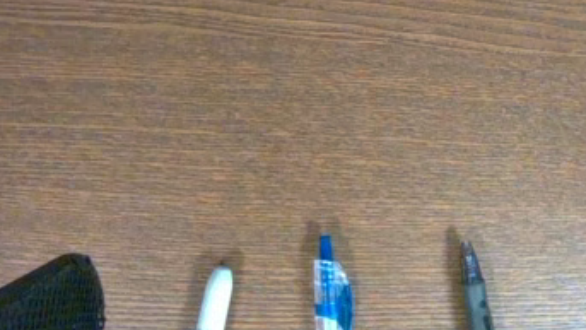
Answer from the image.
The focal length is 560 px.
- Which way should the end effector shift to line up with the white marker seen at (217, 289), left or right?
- Left!
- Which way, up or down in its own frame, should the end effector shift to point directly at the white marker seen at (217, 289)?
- You'd move down.
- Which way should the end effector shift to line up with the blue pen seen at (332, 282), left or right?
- Left!
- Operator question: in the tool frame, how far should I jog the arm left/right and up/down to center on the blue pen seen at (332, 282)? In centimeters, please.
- You'd move 1.9 cm to the left and 10.7 cm down.
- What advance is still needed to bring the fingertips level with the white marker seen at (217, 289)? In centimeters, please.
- Approx. 9.9 cm.
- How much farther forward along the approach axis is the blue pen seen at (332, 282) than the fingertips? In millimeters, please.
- 105 mm or so.
